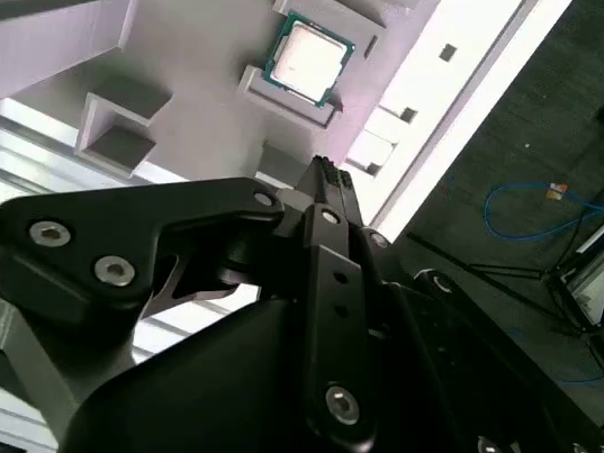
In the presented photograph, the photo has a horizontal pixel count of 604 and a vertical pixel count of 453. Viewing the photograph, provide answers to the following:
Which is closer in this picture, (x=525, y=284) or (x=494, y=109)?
(x=494, y=109)

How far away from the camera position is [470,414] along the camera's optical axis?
73mm

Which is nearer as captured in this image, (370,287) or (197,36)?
(370,287)

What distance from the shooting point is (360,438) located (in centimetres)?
6.3

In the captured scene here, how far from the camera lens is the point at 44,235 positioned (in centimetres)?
7.4

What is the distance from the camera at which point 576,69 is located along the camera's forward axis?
120.6cm

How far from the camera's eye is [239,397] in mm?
67

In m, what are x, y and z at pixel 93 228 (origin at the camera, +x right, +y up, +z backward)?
(-0.038, 0.000, -0.080)

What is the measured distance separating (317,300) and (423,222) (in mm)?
1469

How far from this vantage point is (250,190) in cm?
11.6

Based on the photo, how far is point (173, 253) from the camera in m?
0.098

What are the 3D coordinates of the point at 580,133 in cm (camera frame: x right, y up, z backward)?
(81.4, 27.3, -130.0)

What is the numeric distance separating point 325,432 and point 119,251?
0.151ft

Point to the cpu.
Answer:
(306, 59)

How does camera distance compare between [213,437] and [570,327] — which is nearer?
[213,437]

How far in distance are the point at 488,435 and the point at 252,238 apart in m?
0.065

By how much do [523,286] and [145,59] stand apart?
158.2 cm

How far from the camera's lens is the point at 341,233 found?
11.9 centimetres
